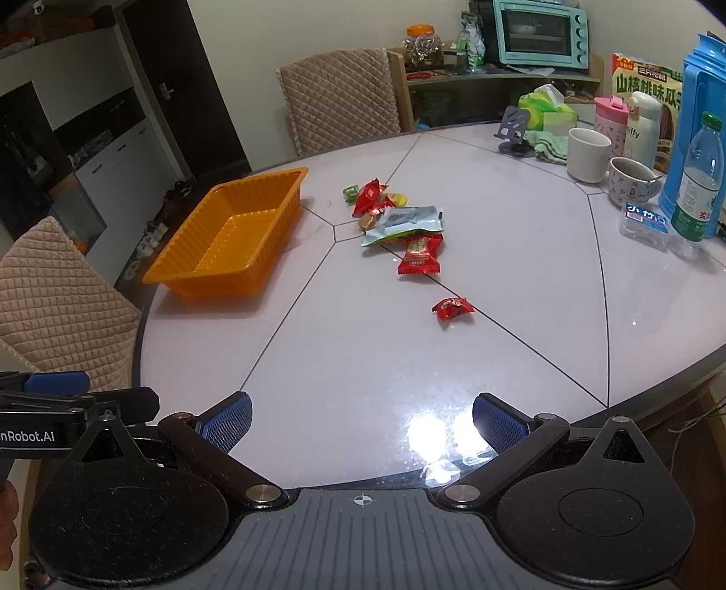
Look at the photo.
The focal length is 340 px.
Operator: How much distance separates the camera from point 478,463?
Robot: 262 millimeters
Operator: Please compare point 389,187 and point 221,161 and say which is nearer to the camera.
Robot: point 389,187
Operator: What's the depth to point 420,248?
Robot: 409 millimeters
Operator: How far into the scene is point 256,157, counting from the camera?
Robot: 1517 millimeters
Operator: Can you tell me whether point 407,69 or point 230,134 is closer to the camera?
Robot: point 407,69
